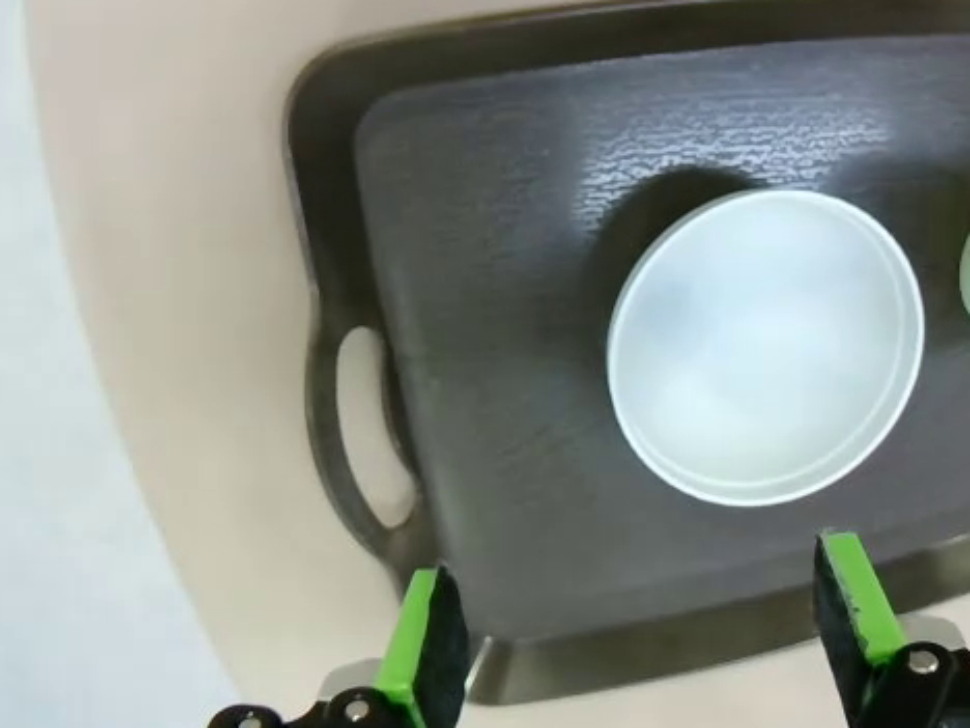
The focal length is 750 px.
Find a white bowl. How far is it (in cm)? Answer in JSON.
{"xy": [765, 341], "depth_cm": 29.8}
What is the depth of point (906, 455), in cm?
35.5
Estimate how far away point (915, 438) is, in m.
0.353
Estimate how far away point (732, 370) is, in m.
0.299
